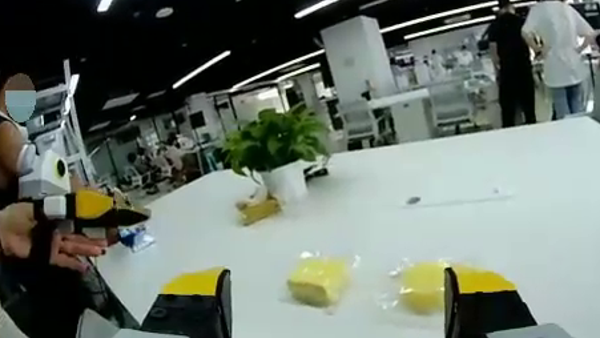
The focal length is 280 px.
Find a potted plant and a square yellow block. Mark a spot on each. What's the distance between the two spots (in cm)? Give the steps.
Potted plant: pixel (270, 147), depth ≈ 81.8 cm
Square yellow block: pixel (317, 282), depth ≈ 41.6 cm
Difference across the image ≈ 27.4 cm
Depth difference = 81.8 - 41.6 = 40.2 cm
Total distance = sqrt(difference across the image^2 + depth difference^2) = sqrt(27.4^2 + 40.2^2) = 48.6 cm
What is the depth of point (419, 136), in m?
3.35
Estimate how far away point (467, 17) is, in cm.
540.0
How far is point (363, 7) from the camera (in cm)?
529.5
